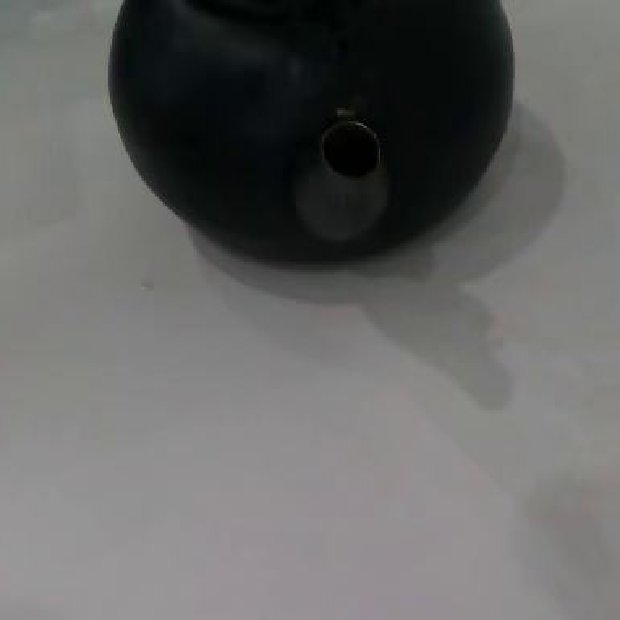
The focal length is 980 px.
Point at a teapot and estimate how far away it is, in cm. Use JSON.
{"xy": [311, 122], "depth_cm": 27.7}
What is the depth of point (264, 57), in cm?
27.8
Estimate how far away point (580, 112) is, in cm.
38.6
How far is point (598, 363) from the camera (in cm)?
30.4
